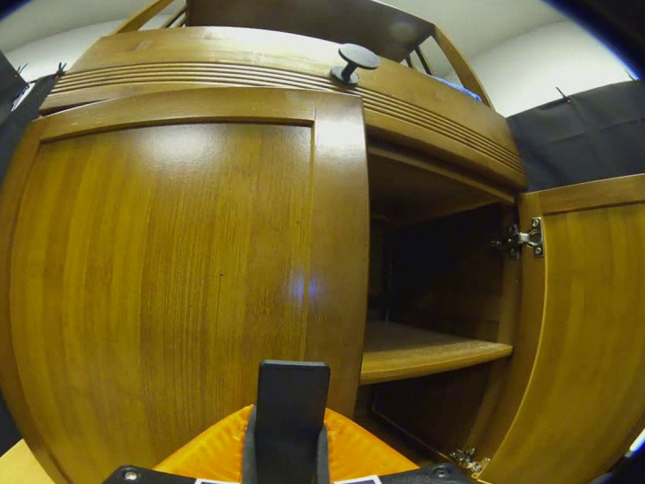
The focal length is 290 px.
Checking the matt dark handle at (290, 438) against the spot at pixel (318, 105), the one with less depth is the matt dark handle at (290, 438).
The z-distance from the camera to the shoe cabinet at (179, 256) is 135 mm.
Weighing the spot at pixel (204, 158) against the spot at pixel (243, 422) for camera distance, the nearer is the spot at pixel (243, 422).
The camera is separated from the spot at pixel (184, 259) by 135 mm.
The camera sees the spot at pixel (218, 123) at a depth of 150 mm.
